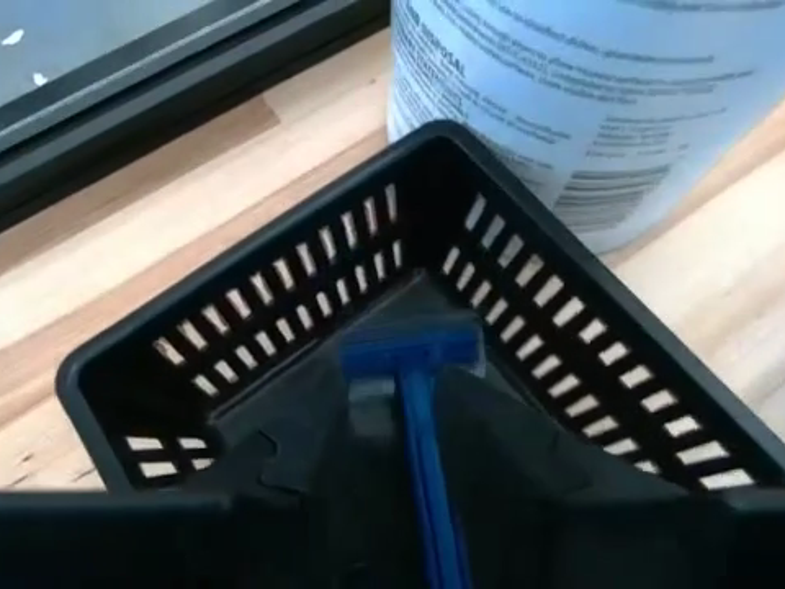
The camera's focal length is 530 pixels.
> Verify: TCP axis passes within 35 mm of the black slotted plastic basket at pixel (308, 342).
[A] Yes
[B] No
A
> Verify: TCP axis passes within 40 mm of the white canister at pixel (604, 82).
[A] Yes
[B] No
B
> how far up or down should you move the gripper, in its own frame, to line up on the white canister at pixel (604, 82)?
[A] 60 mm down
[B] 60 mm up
B
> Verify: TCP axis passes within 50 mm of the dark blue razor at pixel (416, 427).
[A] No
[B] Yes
B
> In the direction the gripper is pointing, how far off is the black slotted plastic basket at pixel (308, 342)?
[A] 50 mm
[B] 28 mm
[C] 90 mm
A
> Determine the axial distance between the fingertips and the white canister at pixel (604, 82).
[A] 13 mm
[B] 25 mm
A
